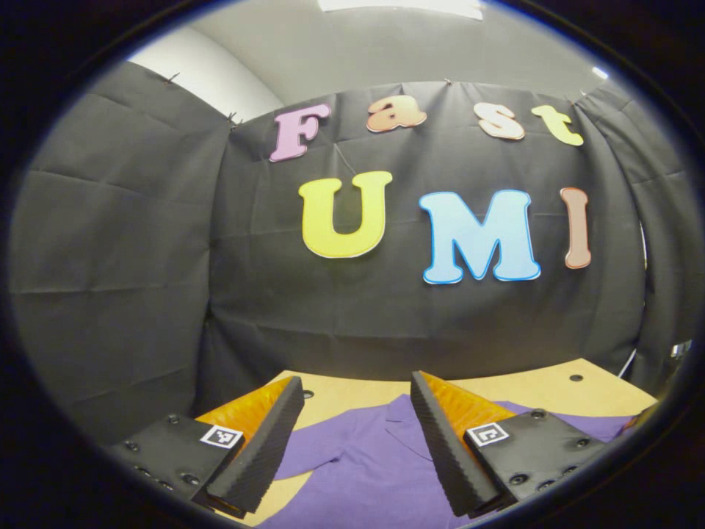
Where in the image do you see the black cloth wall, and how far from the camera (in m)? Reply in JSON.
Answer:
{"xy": [341, 308], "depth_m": 0.823}

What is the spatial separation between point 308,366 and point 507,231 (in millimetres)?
920

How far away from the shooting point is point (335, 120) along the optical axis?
978 millimetres

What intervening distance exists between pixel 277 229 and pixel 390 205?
1.587 feet

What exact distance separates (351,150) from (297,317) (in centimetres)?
82.8

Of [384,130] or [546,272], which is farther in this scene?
[384,130]

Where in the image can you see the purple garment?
(363, 471)

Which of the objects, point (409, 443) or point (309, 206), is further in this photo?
point (309, 206)

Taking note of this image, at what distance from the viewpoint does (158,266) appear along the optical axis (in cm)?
77.7

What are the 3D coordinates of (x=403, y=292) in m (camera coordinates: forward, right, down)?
(0.760, 0.169, 0.103)

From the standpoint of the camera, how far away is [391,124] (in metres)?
0.87

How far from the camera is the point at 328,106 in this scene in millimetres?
1012

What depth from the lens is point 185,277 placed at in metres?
0.92

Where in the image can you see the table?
(547, 393)

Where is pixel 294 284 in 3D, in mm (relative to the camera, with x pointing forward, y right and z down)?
(896, -226, 89)

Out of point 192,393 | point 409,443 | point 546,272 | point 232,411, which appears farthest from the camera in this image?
point 192,393

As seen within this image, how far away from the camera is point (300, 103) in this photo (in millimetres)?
1090

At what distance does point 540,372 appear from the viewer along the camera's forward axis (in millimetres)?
571

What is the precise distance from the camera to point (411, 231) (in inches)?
30.62

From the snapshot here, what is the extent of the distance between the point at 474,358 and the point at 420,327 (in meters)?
0.24
